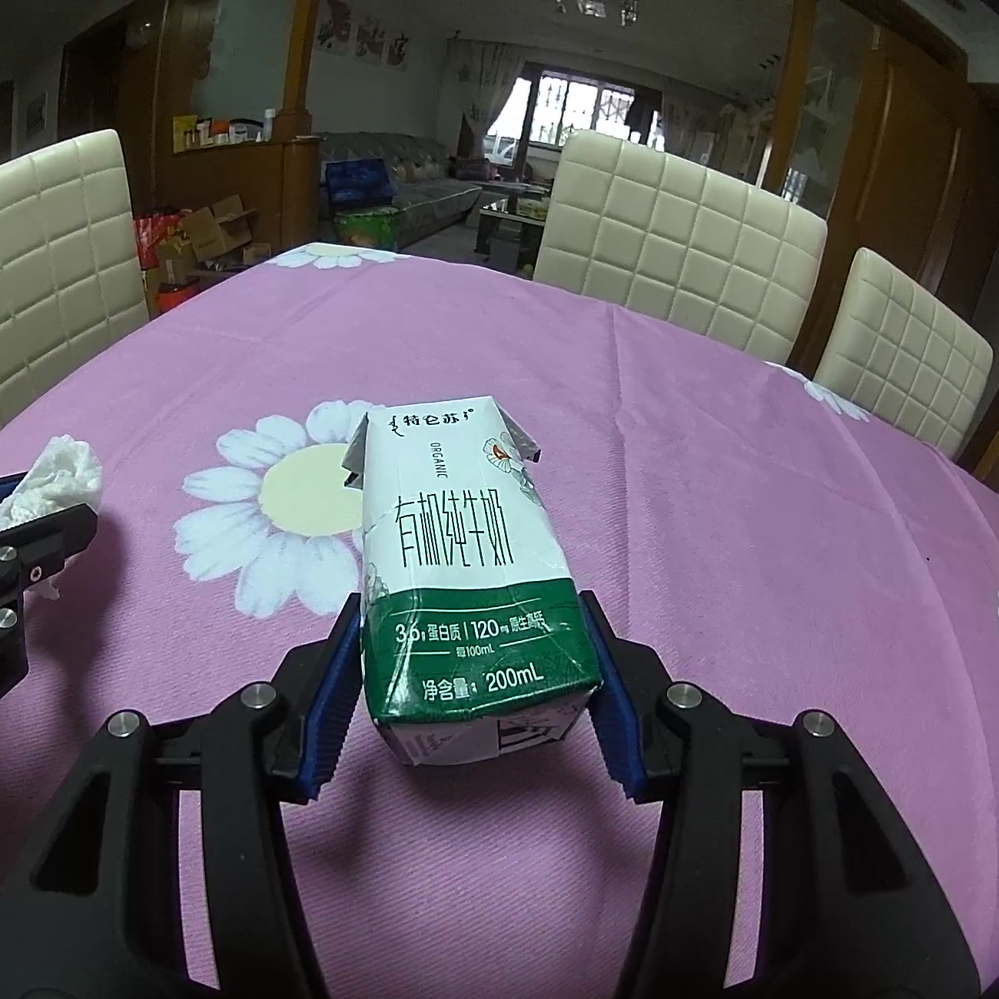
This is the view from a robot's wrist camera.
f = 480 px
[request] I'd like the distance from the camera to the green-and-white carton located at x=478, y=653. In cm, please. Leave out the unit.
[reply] 9.0
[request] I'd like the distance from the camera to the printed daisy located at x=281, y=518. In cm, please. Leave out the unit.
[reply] 19.1
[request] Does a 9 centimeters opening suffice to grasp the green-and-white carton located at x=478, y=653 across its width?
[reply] yep
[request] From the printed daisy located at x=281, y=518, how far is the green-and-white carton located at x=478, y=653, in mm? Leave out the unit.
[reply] 132
